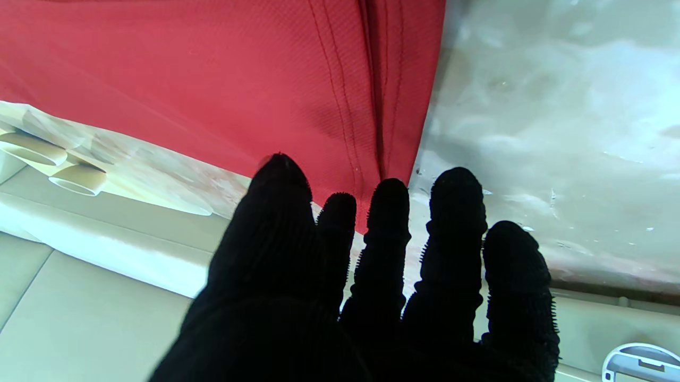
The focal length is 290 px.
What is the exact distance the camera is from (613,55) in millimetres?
88

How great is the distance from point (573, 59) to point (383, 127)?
3.03 inches

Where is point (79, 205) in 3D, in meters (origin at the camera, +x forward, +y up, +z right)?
(0.596, -0.019, -0.548)

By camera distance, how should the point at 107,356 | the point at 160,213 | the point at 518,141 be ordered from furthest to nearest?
the point at 160,213, the point at 107,356, the point at 518,141

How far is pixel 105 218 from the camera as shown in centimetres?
57.9

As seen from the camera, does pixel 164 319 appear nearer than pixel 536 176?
No

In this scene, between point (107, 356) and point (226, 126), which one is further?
point (107, 356)

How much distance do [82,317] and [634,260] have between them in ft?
2.34

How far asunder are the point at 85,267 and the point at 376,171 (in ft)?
2.11

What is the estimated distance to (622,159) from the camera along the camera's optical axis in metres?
0.12

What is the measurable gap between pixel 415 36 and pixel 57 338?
2.228 feet

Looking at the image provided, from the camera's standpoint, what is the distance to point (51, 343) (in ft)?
1.51

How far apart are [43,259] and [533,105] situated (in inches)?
31.07

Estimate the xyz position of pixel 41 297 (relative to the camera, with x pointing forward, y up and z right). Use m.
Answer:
(0.502, -0.179, -0.533)

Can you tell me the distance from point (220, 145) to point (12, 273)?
607 mm

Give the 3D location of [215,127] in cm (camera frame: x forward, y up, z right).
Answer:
(21.9, 5.2, -9.7)

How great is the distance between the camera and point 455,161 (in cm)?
15.5

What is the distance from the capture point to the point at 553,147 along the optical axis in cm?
12.4

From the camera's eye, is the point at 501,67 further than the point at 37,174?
No

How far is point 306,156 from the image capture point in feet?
0.65

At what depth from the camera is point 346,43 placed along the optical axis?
11.6cm

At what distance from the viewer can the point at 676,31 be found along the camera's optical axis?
7.7 centimetres

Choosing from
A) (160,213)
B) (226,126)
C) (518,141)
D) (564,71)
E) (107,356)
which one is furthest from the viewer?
(160,213)
